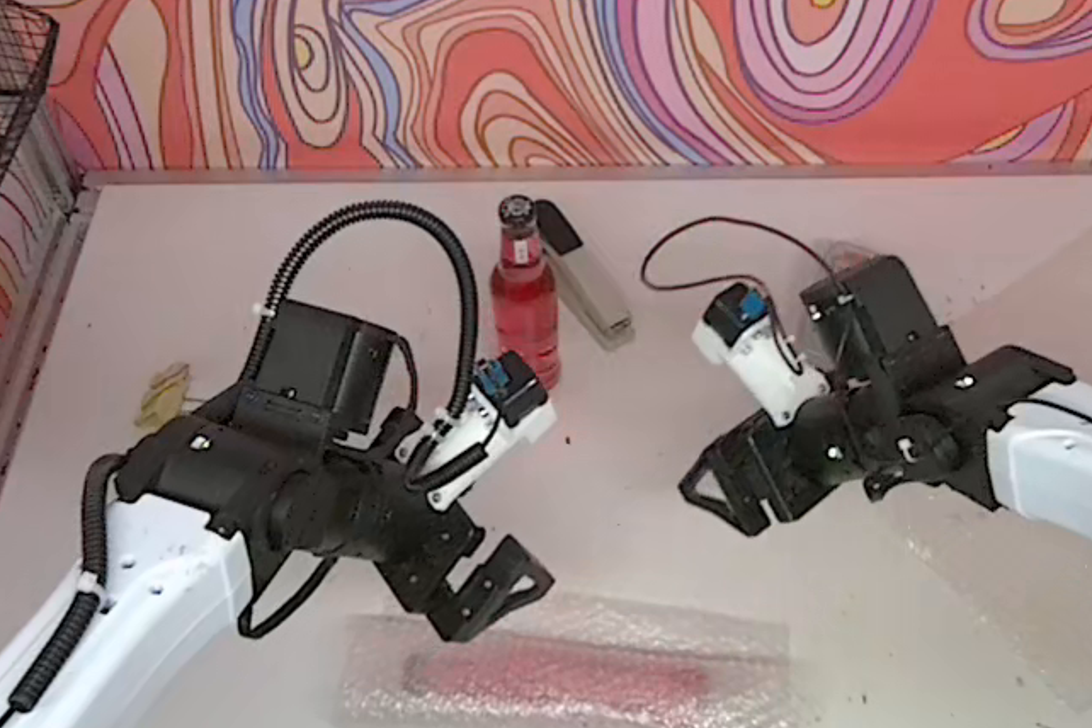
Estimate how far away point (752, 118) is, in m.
1.224
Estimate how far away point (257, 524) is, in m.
0.549
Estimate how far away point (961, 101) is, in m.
1.209
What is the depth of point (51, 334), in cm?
112.4
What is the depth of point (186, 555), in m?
0.525
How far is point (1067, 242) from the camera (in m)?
1.174
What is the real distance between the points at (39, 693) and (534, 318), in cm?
57.2
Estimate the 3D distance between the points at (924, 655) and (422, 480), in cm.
43.6
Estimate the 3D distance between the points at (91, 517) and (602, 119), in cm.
77.9
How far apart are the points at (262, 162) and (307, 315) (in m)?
0.664
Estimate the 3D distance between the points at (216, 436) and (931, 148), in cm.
87.4
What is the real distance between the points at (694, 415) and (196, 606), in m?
0.577
